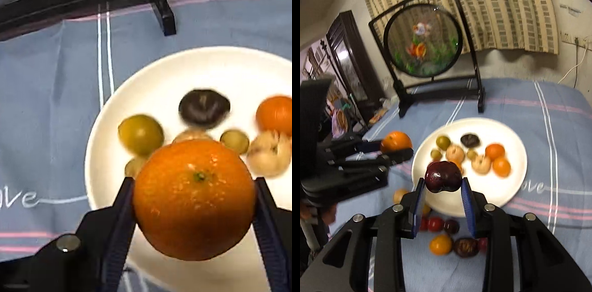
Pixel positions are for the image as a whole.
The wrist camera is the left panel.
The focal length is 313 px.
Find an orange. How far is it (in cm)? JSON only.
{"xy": [194, 199], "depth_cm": 9.5}
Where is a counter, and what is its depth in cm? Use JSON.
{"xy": [0, 108], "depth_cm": 32.6}
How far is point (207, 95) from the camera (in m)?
0.304
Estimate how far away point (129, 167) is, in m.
0.256
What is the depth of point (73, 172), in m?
0.282
